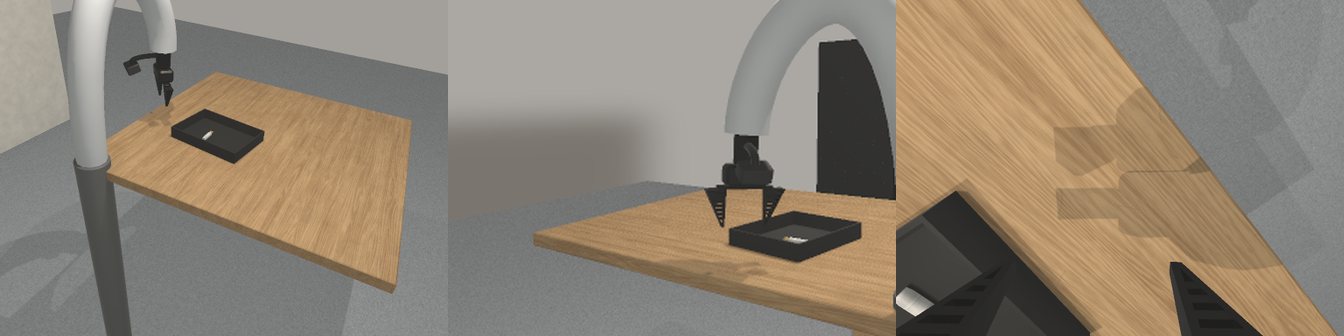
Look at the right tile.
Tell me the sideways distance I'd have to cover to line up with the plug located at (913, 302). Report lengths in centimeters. left by 14.7
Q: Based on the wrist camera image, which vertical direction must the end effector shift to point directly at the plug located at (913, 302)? down
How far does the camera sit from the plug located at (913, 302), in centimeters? 19.5
